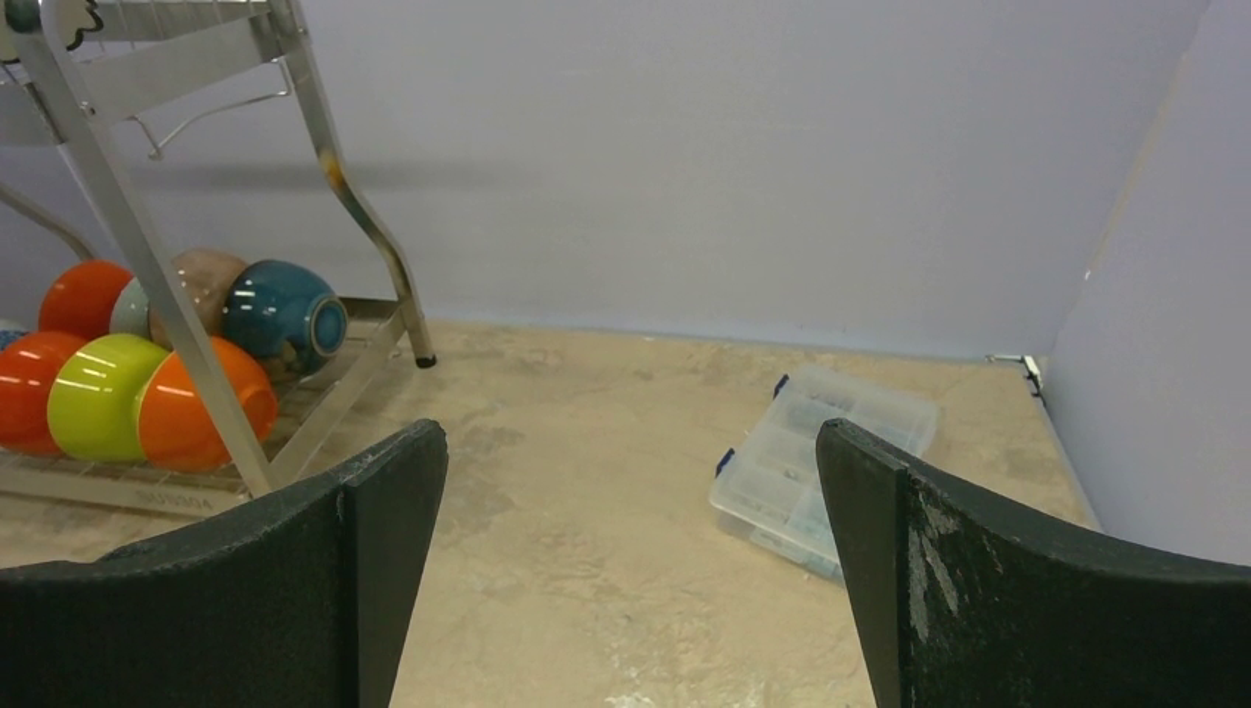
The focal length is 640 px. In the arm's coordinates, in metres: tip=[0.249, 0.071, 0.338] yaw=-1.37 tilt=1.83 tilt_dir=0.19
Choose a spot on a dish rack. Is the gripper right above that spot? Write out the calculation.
Dish rack: at (71, 33)
Going straight down, the gripper lands: below the picture
Error right in the picture ≈ -0.272 m
Error up in the picture ≈ 0.233 m
Picture right, in the arm's axes = (cos(yaw), sin(yaw)) = (cos(-1.37), sin(-1.37)) = (0.199, -0.980)
Picture up, in the arm's axes = (-sin(yaw), cos(yaw)) = (0.980, 0.199)
Move = error right × picture right + error up × picture up = -0.272 × (0.199, -0.980) + 0.233 × (0.980, 0.199) = (0.174, 0.313) m
Goal = tip + move = (0.249, 0.071) + (0.174, 0.313) = (0.423, 0.384) m
Length of the move = √(0.174² + 0.313²) = 0.358 m
Lined up (within 0.02 m)? 0.358 ≥ 0.02, so no
